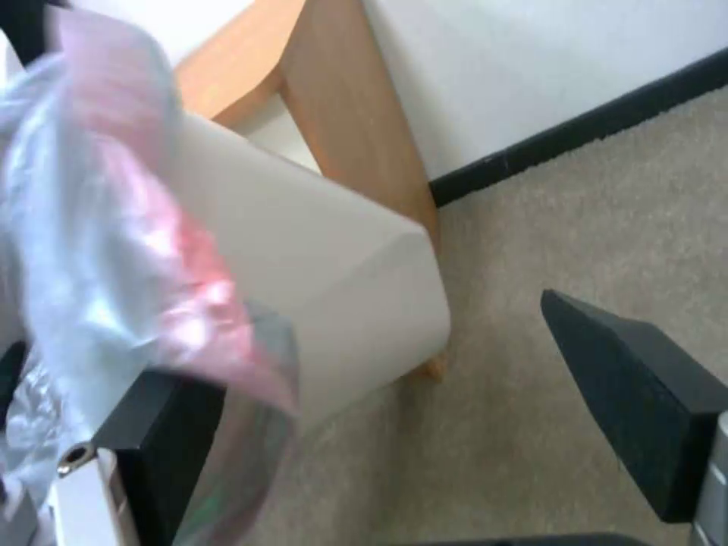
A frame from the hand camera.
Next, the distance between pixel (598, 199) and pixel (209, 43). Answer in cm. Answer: ~66.2 cm.
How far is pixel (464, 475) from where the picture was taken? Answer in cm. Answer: ~48.7 cm.
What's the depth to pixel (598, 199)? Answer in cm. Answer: ~61.0 cm.
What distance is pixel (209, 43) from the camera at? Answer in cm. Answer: ~58.5 cm.
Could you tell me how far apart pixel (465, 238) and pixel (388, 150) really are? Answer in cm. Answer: ~23.7 cm.
